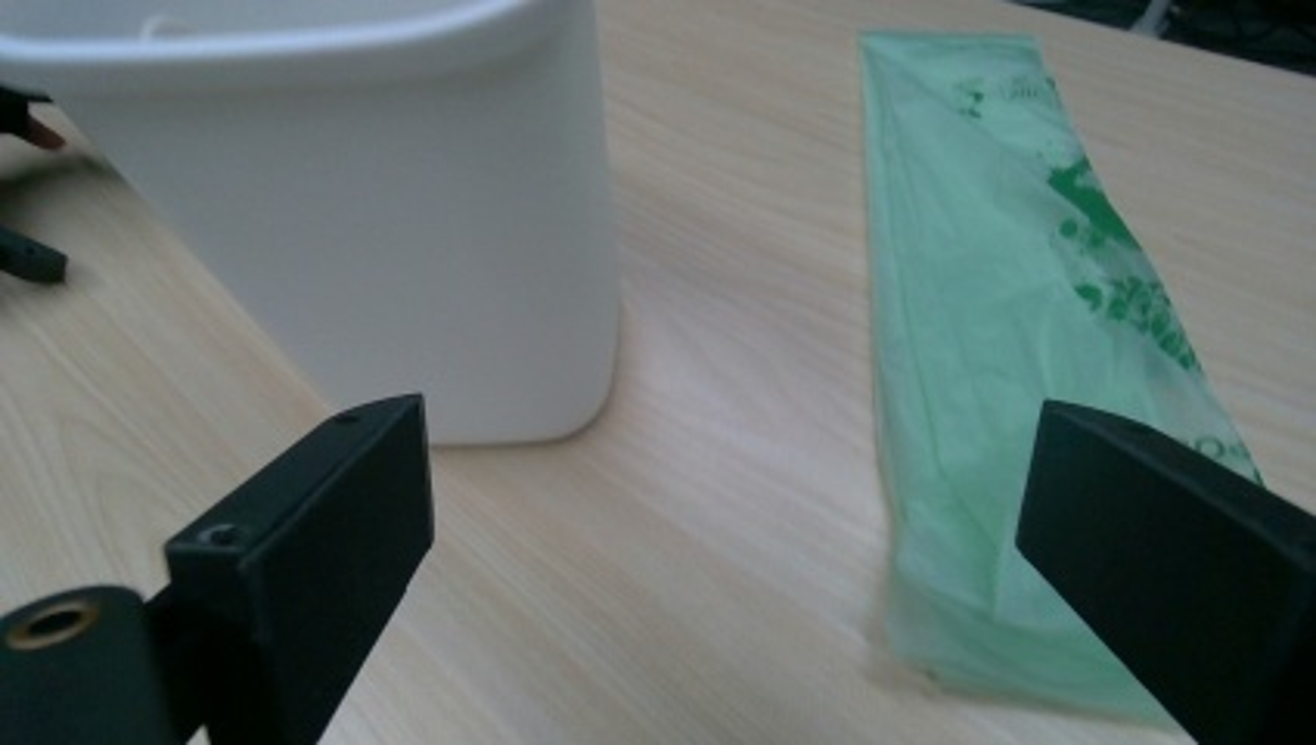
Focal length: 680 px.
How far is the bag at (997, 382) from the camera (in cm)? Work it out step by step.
Physical size ≈ 12.0 cm
Endpoints: (873, 387), (1202, 374)
Size in pixels = √((1202 − 873)² + (387 − 374)²) = 329 px
Distance from the camera = focal length × physical size / size in pixels = 680 × 12.0 / 329 = 24.8 cm
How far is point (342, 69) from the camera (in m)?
0.123
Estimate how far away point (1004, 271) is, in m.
0.285
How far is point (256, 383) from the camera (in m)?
0.274
